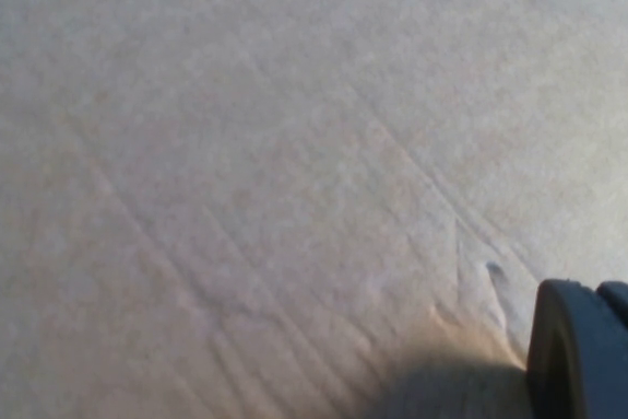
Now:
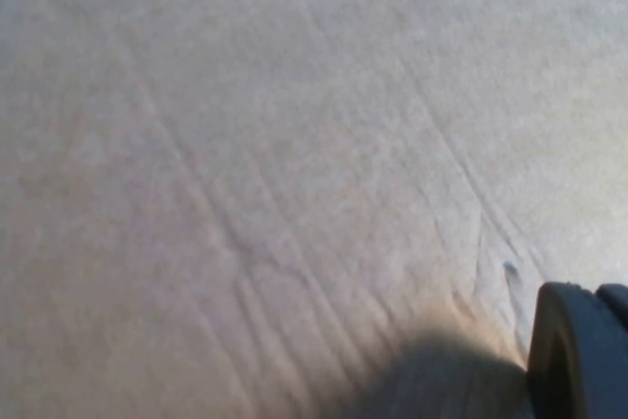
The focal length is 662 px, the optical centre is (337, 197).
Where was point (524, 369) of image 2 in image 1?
moved
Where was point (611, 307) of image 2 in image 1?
on the gripper
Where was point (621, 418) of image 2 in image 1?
on the gripper
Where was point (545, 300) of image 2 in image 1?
on the gripper
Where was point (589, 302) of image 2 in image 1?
on the gripper
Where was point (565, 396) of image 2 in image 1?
on the gripper
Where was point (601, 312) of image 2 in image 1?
on the gripper
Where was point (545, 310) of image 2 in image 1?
on the gripper
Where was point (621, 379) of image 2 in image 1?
on the gripper
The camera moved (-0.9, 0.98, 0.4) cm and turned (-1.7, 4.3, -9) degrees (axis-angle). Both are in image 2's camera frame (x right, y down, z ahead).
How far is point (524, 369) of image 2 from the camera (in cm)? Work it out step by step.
Same point in image 1: it moved, so can't triangulate
Depth by eye ≈ 13.0 cm
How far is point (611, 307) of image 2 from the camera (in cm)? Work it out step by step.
Same point in image 1: it moves with the camera, so can't triangulate
Depth by eye ≈ 10.5 cm
